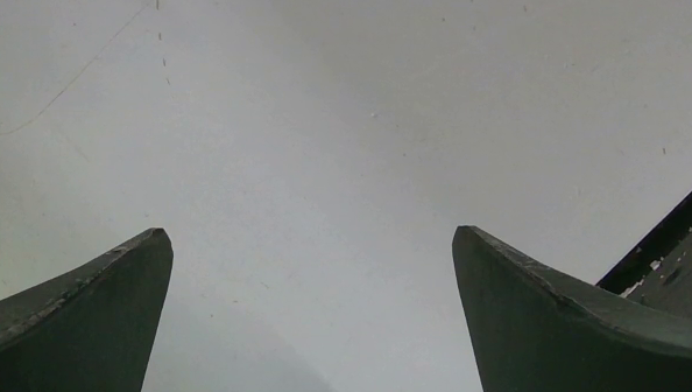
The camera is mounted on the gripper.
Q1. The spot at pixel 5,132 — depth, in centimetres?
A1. around 27.5 centimetres

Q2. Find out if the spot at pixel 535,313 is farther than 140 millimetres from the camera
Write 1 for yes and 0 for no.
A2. 0

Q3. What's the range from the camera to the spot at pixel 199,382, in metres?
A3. around 0.292 metres

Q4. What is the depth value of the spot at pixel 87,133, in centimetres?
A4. around 28.2 centimetres

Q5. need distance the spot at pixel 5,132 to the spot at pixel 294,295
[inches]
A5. around 7.6 inches

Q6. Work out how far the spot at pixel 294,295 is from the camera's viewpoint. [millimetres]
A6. around 299 millimetres

